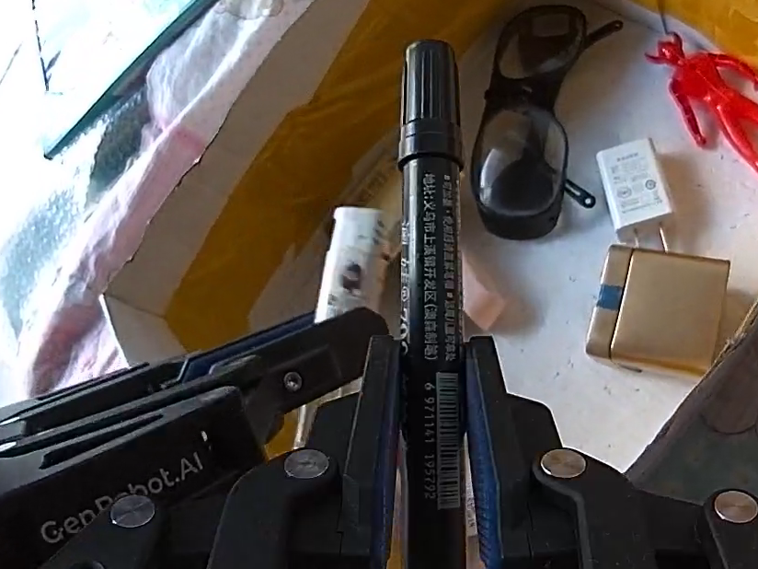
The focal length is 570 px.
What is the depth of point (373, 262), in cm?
17.4
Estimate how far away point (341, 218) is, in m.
0.18
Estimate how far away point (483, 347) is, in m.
0.12
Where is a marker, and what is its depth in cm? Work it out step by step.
Location: (432, 242)
Endpoints: (401, 326), (462, 326)
Size in pixels = 462 - 401 = 61 px
True size ≈ 1.3 cm
Distance from the camera = focal length · true size / size in pixels = 570 · 1.3 / 61 = 12.1 cm
